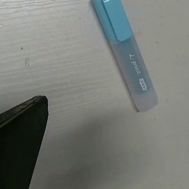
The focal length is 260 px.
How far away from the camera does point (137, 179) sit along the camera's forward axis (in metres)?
0.277

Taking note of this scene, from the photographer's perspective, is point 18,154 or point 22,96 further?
point 22,96

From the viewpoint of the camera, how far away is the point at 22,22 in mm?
214

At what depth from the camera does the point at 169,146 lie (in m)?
0.283

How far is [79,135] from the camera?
0.812 feet

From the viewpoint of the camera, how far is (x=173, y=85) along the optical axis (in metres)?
0.269

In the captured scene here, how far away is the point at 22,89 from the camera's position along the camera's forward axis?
0.224 m

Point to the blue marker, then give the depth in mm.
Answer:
(123,48), 231 mm

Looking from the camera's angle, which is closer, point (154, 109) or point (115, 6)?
point (115, 6)

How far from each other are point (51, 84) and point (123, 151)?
0.099 m

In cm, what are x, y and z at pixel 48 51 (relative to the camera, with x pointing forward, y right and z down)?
(22.4, -3.8, -3.7)

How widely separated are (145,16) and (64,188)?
0.179 m

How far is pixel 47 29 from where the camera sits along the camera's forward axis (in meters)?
0.220

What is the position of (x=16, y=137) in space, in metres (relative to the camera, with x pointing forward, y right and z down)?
(0.117, -0.032, 0.018)

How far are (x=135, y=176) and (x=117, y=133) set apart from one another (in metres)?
0.054

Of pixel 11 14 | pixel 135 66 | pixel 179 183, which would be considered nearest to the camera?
pixel 11 14

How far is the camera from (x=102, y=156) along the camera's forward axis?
10.18 inches

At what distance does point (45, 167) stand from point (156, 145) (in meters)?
0.113
